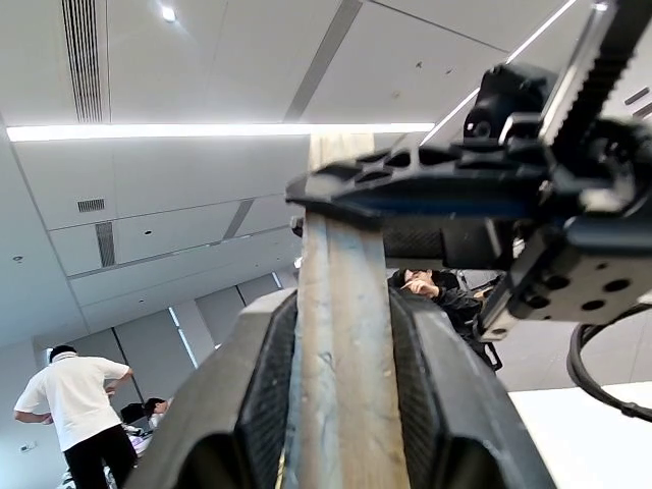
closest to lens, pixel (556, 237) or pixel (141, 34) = Pixel (556, 237).
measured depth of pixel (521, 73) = 164 mm.
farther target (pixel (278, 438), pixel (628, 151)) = Pixel (628, 151).
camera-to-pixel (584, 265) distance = 99 mm.
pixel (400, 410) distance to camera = 80 mm.
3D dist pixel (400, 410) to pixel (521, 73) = 182 mm.
